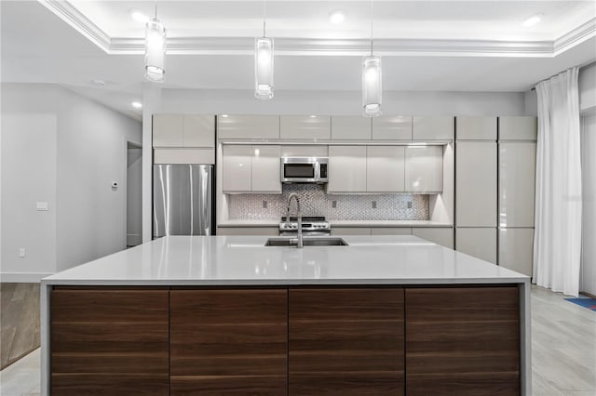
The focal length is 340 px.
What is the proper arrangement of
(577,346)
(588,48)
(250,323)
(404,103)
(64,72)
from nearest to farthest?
(250,323)
(577,346)
(588,48)
(64,72)
(404,103)

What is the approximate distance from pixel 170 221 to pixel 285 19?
9.18 feet

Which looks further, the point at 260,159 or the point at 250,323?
the point at 260,159

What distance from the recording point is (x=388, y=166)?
185 inches

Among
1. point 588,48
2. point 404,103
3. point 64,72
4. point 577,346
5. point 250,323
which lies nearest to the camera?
point 250,323

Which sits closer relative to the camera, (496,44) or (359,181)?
(496,44)

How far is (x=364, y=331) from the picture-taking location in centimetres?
163

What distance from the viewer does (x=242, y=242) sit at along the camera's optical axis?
272 cm

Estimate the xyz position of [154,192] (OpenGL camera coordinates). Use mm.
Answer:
(-1884, 67, -4426)

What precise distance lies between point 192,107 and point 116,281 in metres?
3.74

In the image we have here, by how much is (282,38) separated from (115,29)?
5.79 feet

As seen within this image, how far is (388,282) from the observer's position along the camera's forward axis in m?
1.61

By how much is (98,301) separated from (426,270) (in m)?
1.61

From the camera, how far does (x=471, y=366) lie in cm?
162

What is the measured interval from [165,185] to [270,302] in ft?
10.8

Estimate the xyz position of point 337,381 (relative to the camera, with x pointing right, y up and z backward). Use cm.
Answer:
(19, -88, -161)

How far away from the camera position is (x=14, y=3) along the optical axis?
2596 millimetres

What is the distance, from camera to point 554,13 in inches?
128

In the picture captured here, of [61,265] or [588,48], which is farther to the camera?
[61,265]

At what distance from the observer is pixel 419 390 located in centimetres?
162

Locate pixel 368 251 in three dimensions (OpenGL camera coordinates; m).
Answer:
(0.48, -0.36, -2.29)

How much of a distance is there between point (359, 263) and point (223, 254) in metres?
0.88

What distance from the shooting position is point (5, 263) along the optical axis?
15.2ft
